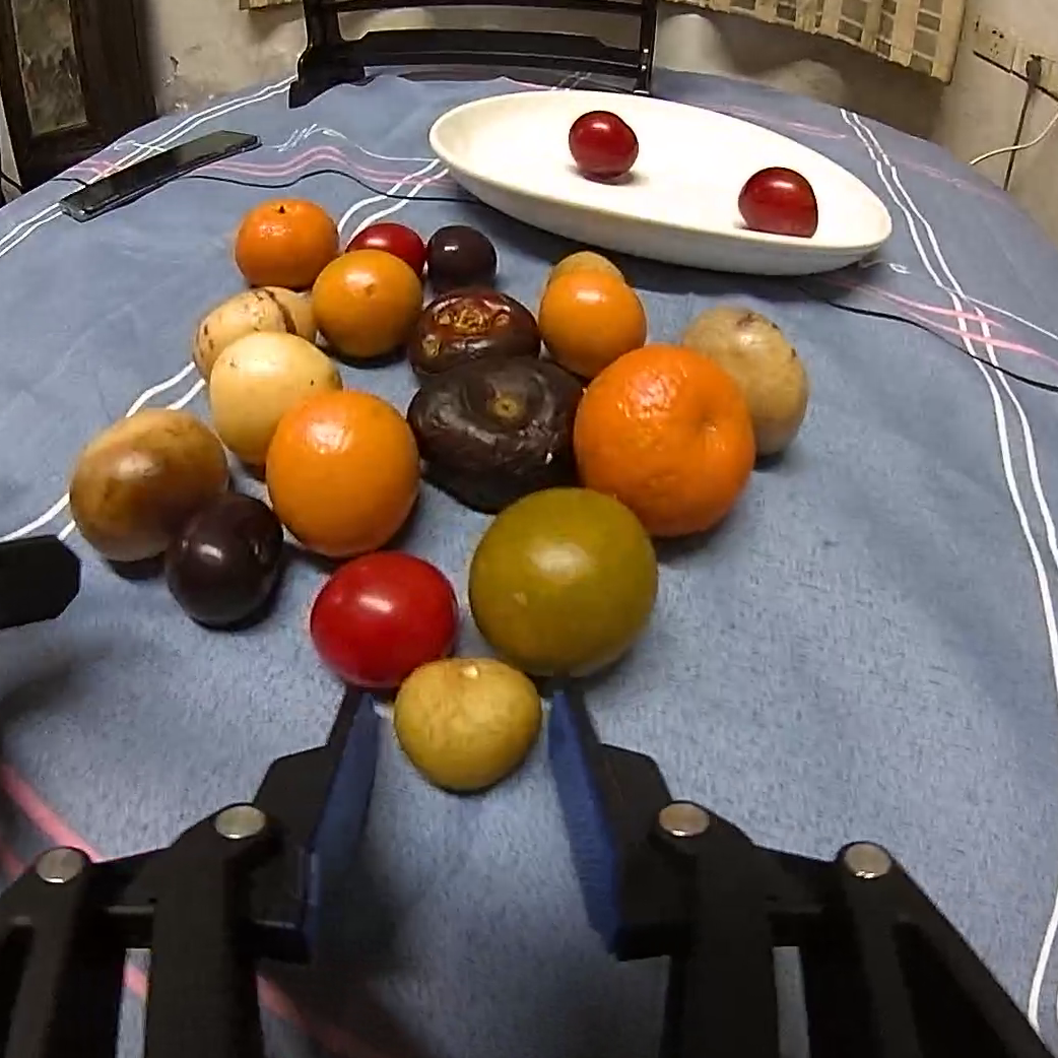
What would you say the width of the smaller greenish-yellow fruit at 463,714 is?
2.7 cm

How far does the camera sit from the black stand at 333,58?
51.2 cm

Do you think the white plate or the smaller greenish-yellow fruit at 463,714 is closer to the camera?
the smaller greenish-yellow fruit

